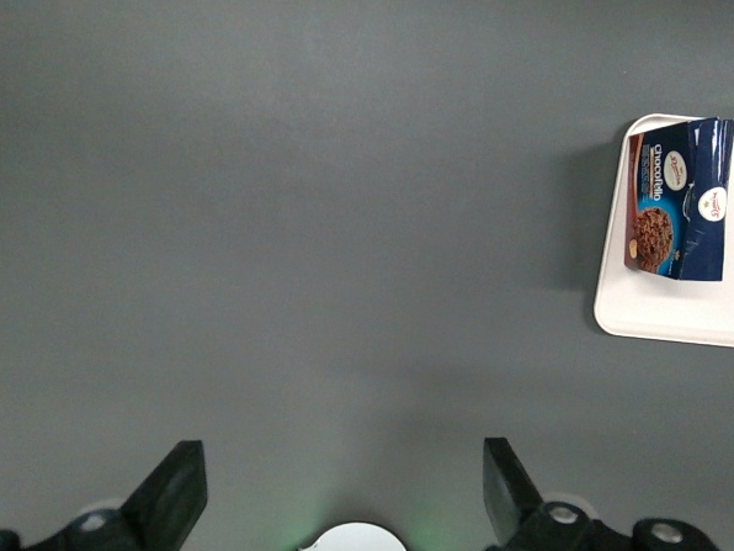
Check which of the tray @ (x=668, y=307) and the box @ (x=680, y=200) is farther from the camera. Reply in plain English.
The tray is farther.
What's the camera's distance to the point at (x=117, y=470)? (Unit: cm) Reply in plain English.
Somewhere near 66.2cm.
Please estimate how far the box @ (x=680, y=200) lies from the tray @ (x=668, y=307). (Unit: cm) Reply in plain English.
The distance is about 18.0cm.
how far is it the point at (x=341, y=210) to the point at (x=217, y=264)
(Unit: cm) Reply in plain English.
The distance is about 17.0cm.
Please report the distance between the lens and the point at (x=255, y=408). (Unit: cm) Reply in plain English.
Its depth is about 63.8cm.
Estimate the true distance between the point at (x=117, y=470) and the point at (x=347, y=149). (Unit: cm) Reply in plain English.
Around 53.9cm, point to point.
